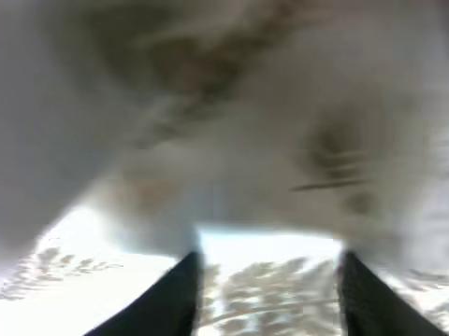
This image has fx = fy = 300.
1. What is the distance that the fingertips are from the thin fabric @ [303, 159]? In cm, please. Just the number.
4.0
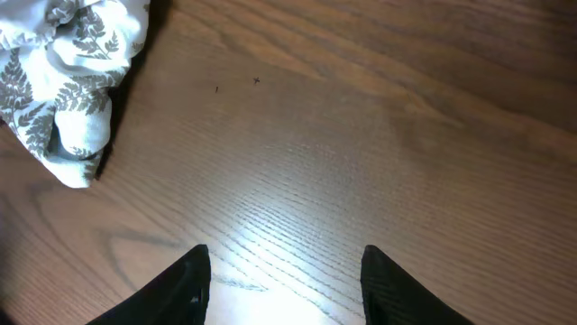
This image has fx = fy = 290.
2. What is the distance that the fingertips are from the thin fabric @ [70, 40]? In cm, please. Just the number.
29.4
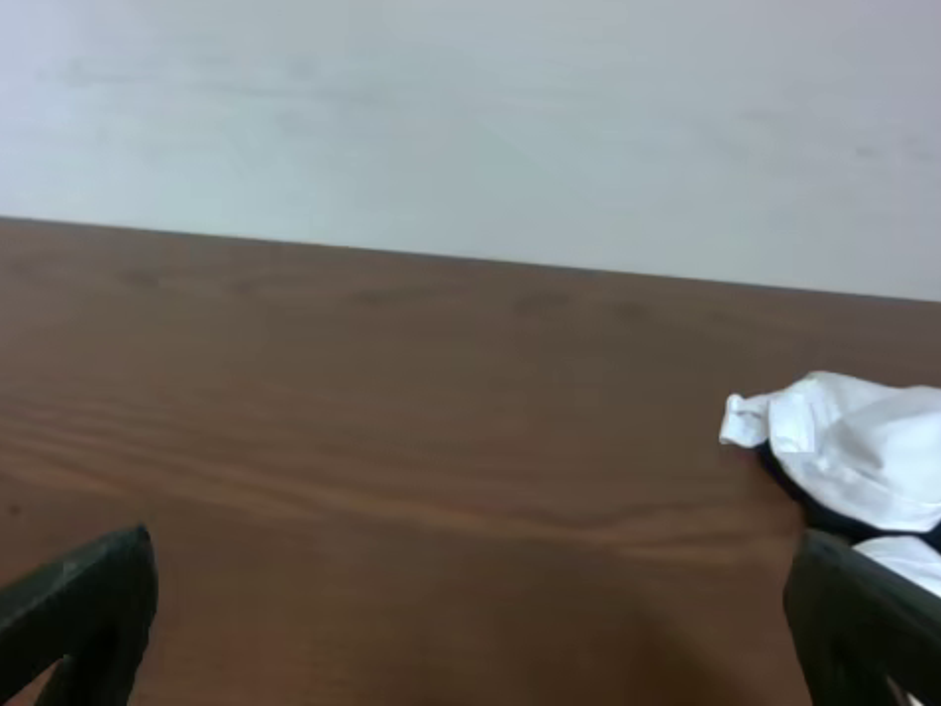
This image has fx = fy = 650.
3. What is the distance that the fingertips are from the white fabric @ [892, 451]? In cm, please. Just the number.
28.4
